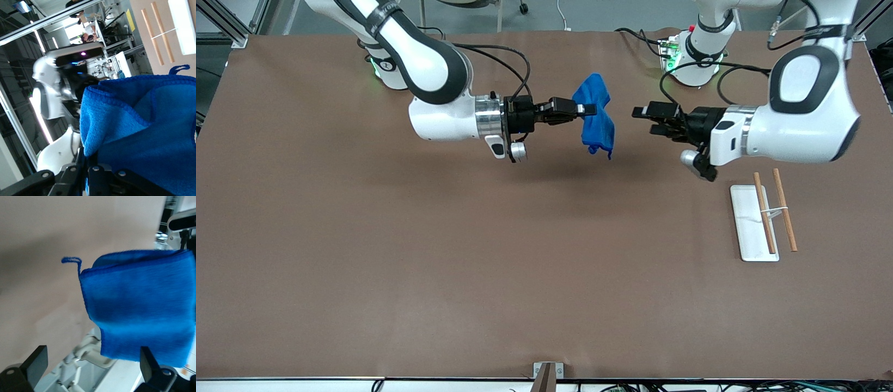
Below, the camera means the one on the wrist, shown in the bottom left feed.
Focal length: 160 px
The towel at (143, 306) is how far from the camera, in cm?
16.3 cm, roughly.
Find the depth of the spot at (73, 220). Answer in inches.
22.0 in, roughly.
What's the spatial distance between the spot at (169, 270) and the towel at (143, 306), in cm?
4.4 cm
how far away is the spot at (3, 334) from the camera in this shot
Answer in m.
It's about 0.494 m away.
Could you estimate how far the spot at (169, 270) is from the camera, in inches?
Somewhere near 5.7 in.
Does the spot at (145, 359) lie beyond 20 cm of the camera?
no
